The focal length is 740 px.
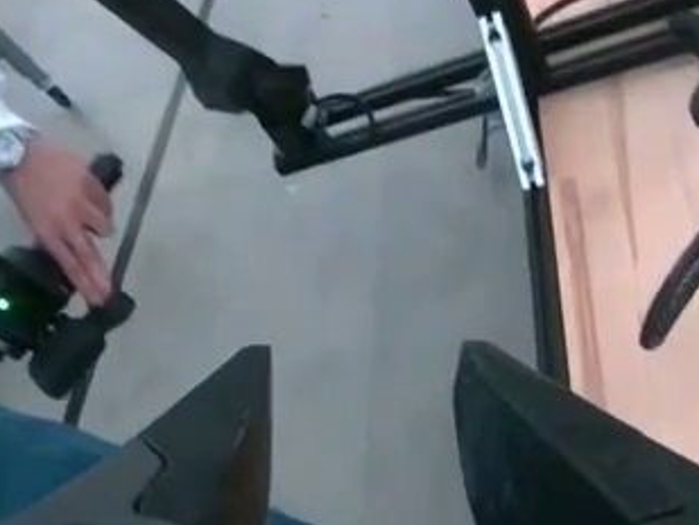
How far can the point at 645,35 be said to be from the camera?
0.671 meters

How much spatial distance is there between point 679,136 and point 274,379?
1.303 meters

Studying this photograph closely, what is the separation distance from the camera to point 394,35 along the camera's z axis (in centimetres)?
234.5

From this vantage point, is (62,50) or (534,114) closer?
(534,114)

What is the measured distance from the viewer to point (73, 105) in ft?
10.502

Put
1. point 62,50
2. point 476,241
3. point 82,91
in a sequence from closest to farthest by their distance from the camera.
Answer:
point 476,241 → point 82,91 → point 62,50

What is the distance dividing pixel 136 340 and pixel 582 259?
1.717 meters

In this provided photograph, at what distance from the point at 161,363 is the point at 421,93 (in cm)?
142.6

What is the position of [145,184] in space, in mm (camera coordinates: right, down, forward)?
(-720, -275, 2542)

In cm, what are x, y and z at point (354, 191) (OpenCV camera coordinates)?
(0.9, -19.7, 203.0)

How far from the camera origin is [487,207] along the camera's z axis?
1779 millimetres

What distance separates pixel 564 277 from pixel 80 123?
288.7 cm

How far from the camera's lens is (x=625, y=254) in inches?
22.45

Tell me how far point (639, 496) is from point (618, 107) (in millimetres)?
647

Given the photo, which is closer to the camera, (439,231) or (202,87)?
(202,87)

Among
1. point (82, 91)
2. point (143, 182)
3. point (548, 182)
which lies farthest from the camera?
point (82, 91)

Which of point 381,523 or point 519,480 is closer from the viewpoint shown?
point 519,480

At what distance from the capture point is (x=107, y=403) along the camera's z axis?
1987 mm

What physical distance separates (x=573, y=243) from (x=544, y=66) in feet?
0.608

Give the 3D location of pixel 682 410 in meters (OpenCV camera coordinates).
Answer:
(0.212, 0.095, 0.487)

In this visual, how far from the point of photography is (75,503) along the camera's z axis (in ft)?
0.198

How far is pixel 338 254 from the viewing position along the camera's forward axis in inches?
75.42

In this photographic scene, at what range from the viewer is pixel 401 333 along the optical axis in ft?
5.525
